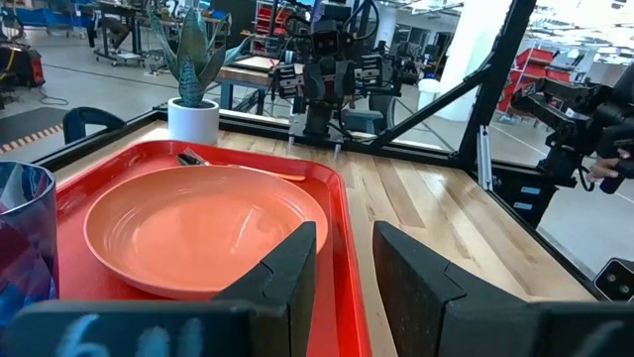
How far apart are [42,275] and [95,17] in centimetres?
607.9

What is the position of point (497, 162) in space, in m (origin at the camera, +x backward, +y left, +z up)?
(-0.814, -0.455, 0.050)

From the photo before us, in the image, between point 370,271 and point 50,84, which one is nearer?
point 370,271

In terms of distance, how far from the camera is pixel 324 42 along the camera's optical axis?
54.0cm

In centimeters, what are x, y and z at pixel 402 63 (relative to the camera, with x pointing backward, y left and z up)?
(-166.8, -43.3, 61.3)

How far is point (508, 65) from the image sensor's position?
2.242ft

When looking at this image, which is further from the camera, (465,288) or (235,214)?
(235,214)

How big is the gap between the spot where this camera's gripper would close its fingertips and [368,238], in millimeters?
329

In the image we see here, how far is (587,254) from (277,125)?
2735mm

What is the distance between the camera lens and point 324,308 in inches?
11.87

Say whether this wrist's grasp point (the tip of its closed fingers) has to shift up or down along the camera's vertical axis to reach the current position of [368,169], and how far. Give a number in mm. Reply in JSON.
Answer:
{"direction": "up", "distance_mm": 45}

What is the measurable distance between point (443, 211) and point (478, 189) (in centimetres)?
18.0

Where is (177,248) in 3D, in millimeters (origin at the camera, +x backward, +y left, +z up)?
(-344, 153, -72)

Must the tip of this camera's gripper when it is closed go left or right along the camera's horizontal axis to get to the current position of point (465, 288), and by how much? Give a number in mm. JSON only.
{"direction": "right", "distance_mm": 19}

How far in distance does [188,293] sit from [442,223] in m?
0.386

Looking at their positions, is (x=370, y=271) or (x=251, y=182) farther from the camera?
(x=251, y=182)

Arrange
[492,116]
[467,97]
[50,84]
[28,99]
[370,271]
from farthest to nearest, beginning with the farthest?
1. [50,84]
2. [28,99]
3. [492,116]
4. [467,97]
5. [370,271]

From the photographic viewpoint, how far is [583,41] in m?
3.751

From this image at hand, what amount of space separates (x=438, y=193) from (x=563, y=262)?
21.9 centimetres

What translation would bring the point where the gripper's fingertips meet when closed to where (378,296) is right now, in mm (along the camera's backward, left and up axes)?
(-224, -52, -100)

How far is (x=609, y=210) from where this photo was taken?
3.196 metres

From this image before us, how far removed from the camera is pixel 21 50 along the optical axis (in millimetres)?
3157

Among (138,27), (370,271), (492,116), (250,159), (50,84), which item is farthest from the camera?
(138,27)

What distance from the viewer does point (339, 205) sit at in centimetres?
46.0

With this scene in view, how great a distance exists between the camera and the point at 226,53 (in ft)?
1.999

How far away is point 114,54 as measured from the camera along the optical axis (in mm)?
4699

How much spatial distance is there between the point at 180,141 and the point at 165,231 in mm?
250
